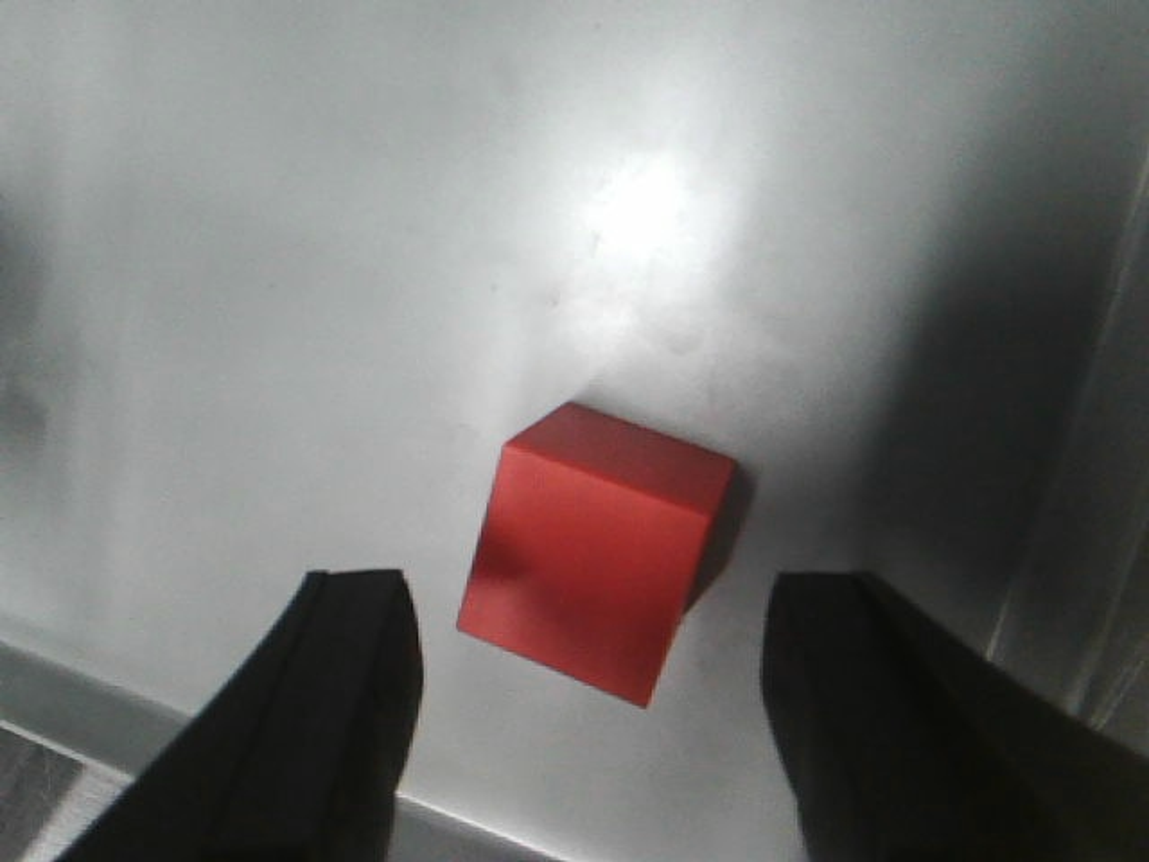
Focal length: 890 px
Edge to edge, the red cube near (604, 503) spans 0.04 m.
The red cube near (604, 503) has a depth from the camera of 0.14 m.
